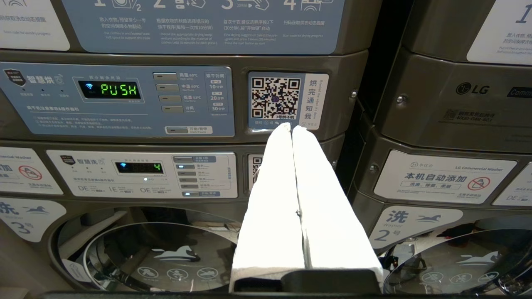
**Question:** The QR sticker near <274, 90> less wide than 50 mm? (Y/N)
**Answer:** N

**Question:** Check the length of the label reading LG Commercial Dryer near <420, 177>. [mm] Leave out the unit.
**Answer:** 195

**Question:** Distance of the label reading LG Commercial Dryer near <420, 177> from the lens? [mm] Leave out the unit.
**Answer:** 448

